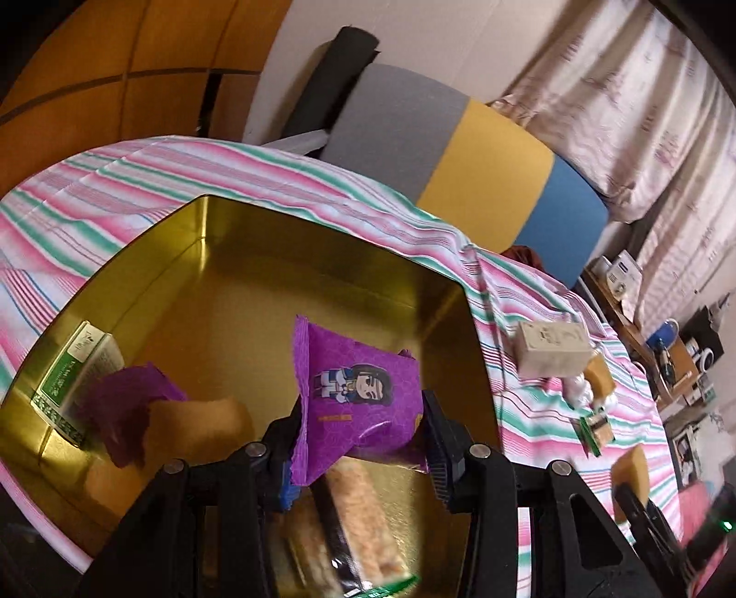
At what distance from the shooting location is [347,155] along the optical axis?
2.694 feet

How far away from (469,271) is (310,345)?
0.357 meters

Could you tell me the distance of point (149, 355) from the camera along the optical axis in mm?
152

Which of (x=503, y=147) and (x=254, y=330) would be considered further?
(x=503, y=147)

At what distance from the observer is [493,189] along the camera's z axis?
805 mm

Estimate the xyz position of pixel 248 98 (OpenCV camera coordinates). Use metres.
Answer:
(-0.514, -0.977, 0.866)

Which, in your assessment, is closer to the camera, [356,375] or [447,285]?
[356,375]

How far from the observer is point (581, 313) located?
1.632ft

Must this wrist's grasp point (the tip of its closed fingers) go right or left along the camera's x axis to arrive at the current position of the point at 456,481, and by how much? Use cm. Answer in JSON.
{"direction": "right", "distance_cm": 2.6}

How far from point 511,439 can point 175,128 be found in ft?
3.667

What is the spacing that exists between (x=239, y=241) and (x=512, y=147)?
3.090 ft

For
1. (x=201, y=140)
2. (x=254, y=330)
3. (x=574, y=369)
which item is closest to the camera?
(x=254, y=330)

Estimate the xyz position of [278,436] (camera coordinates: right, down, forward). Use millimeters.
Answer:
(-28, 37, 83)

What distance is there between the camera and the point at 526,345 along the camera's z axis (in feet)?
0.910

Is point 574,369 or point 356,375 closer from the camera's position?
point 356,375

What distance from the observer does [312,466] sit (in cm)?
8.4

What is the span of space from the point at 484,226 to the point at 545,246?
0.870ft

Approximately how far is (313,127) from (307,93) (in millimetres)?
154

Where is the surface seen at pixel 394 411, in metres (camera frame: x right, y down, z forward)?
(0.010, 0.031, 0.093)

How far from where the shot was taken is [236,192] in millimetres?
321

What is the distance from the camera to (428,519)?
0.149 metres

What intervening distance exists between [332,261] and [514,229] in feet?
2.833

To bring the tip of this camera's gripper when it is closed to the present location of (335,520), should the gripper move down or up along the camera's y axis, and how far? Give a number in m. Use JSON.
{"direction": "down", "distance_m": 0.058}

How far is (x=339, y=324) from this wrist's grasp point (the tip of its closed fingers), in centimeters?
11.4

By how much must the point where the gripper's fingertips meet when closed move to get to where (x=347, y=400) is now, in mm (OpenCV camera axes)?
(-6, -9, -40)

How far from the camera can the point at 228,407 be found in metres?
0.112

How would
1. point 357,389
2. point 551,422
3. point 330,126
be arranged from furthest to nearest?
point 330,126, point 551,422, point 357,389
